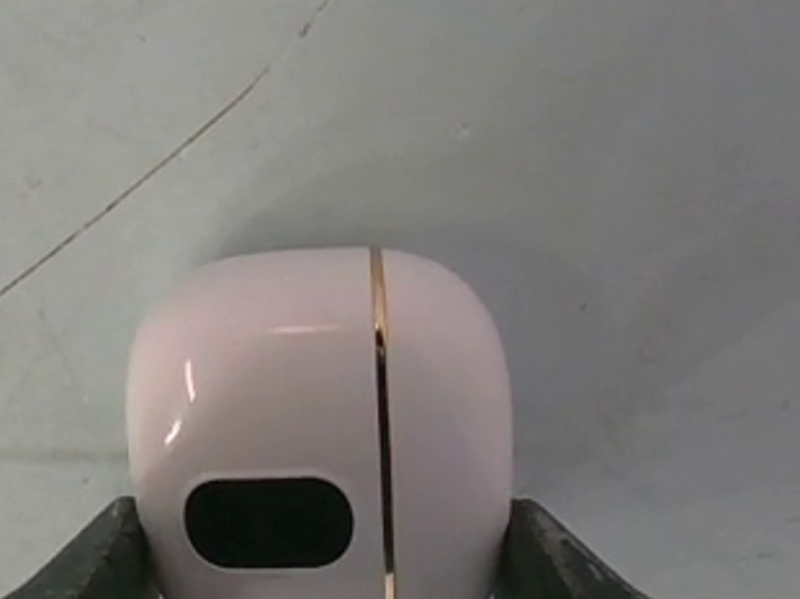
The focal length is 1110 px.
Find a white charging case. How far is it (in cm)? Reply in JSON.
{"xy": [317, 379], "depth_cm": 11.8}
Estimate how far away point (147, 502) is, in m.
0.126
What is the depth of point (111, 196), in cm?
13.2
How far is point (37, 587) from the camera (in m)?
0.110
